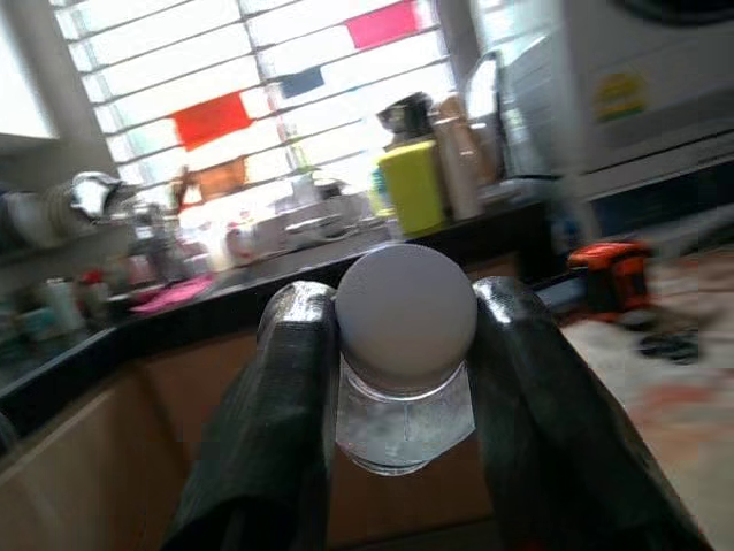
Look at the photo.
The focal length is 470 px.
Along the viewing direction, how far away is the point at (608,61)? About 85.8 cm.
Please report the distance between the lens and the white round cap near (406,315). Somewhere near 8.7 cm.
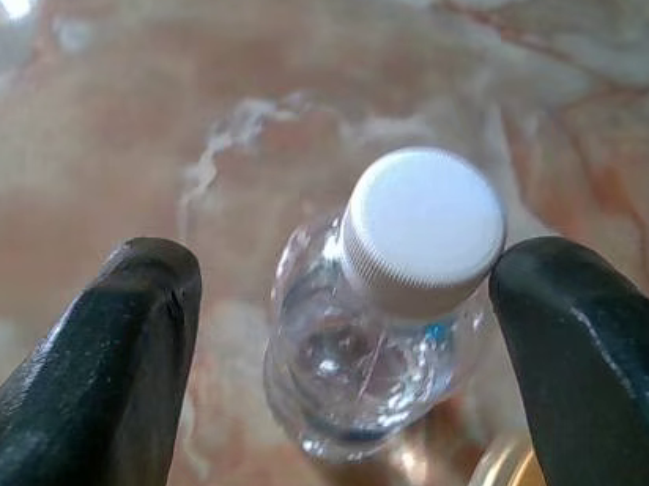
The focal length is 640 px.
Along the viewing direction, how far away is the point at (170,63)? About 29.2 cm.
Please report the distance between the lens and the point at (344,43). Somewhere near 30.7 cm.
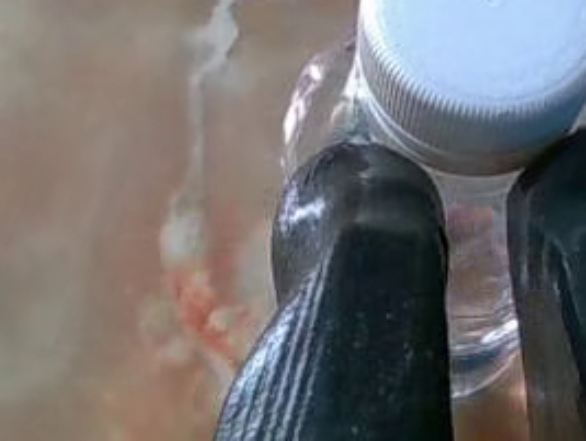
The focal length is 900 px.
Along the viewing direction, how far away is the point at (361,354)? About 6.4 cm.
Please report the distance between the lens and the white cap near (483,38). Somewhere near 9.2 cm.
